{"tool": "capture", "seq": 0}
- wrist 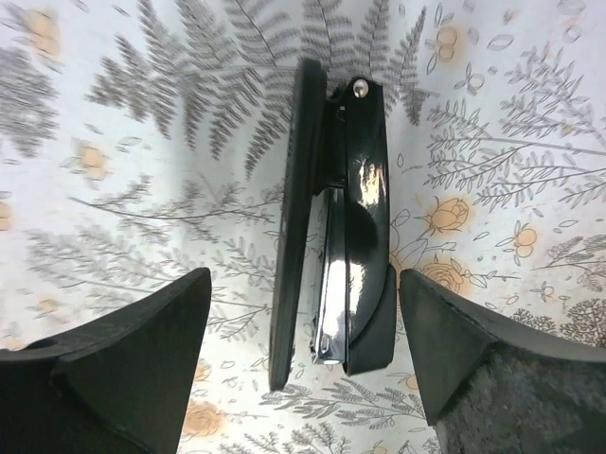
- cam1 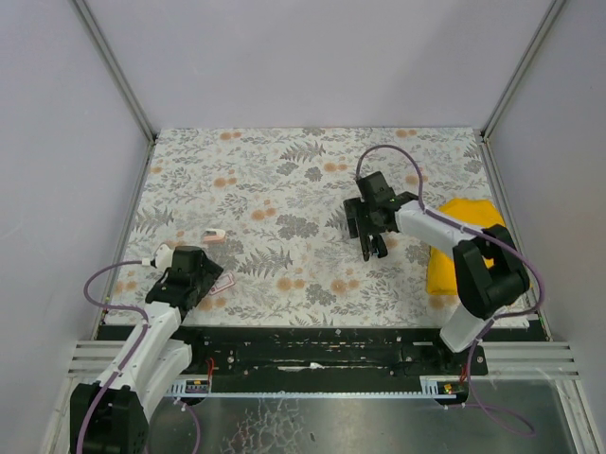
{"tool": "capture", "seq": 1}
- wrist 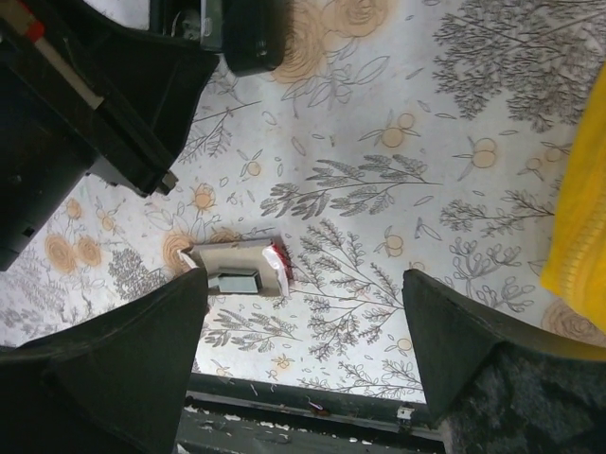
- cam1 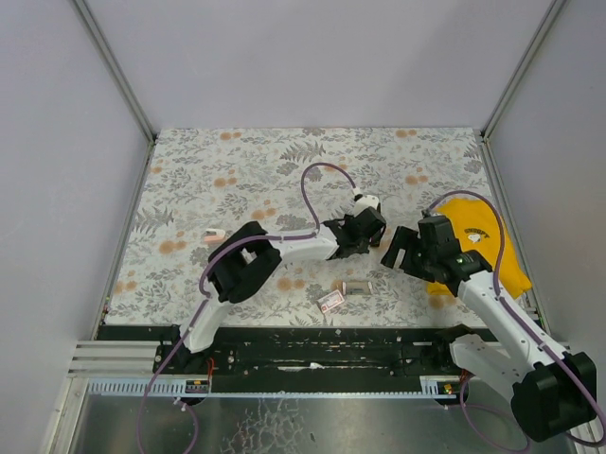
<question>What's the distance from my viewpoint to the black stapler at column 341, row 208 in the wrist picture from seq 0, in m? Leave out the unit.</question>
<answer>0.161</answer>
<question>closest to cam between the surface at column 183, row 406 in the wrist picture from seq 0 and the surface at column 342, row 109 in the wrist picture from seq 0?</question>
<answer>surface at column 183, row 406 in the wrist picture from seq 0</answer>
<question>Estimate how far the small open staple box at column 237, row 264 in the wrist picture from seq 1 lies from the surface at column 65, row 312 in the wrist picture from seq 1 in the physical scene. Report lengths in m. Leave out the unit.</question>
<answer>0.227</answer>
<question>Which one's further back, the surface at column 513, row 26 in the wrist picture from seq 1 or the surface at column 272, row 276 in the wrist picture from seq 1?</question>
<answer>surface at column 272, row 276 in the wrist picture from seq 1</answer>
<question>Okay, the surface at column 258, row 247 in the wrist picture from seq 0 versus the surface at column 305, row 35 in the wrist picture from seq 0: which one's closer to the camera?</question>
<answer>surface at column 305, row 35 in the wrist picture from seq 0</answer>
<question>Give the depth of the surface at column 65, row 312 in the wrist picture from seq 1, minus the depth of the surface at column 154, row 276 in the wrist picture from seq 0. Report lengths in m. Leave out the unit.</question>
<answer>0.167</answer>
